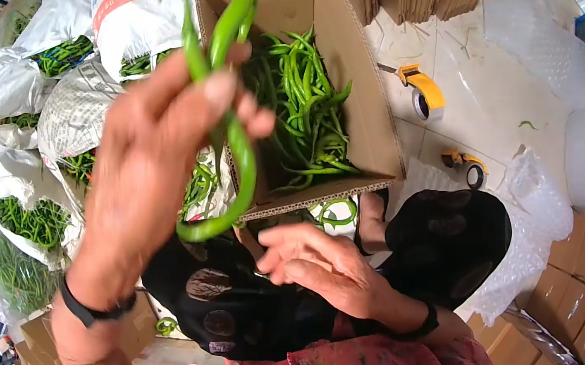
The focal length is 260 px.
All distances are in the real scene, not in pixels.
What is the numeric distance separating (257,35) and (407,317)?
0.586 meters

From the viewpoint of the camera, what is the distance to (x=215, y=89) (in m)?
0.120

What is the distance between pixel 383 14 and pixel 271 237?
0.767 meters

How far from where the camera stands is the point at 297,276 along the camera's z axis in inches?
7.88

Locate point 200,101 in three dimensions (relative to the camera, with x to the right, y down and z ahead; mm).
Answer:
(-46, -41, 118)

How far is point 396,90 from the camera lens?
0.658 m

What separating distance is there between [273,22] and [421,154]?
0.509 m

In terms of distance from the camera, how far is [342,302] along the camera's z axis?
199 millimetres

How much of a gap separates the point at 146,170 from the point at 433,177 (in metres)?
0.674

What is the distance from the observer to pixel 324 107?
444 millimetres

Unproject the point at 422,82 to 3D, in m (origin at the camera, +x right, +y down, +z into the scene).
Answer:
(0.346, -0.260, 0.570)

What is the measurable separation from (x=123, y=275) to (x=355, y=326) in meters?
0.317

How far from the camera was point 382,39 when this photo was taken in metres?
0.640

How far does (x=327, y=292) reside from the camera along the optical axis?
0.200 metres

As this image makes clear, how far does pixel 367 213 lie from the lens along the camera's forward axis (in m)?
0.612

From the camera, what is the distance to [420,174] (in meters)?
0.619

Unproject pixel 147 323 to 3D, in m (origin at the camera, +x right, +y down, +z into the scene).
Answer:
(-0.517, 0.515, 0.709)
